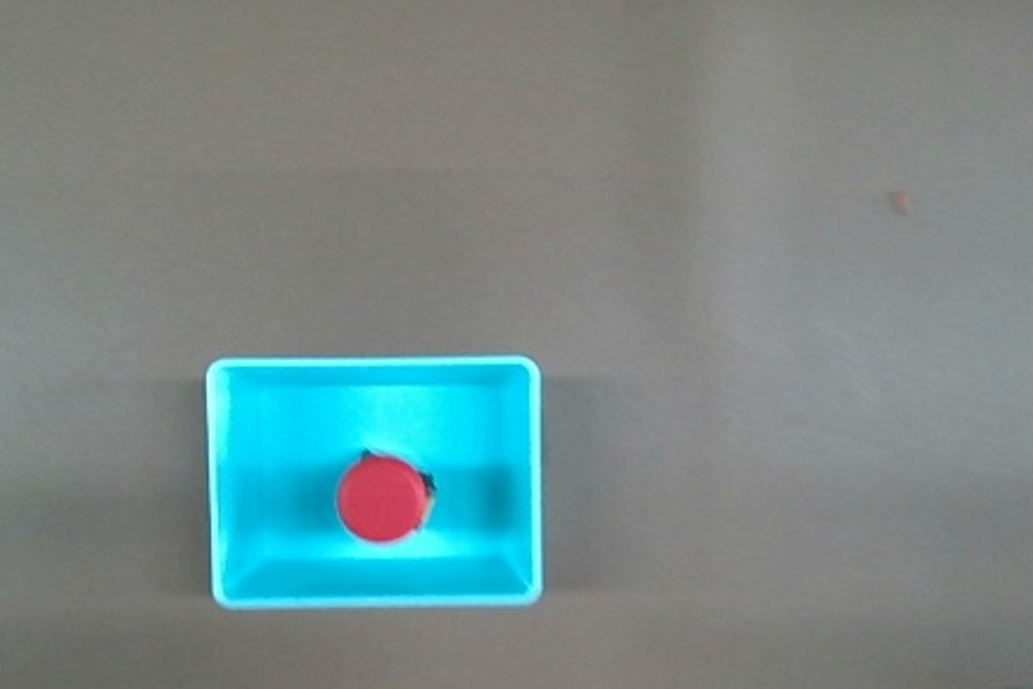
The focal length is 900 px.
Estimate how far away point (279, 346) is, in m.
0.459
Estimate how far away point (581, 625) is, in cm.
47.0
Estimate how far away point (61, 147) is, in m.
0.451
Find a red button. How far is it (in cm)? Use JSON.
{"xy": [386, 499], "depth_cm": 38.5}
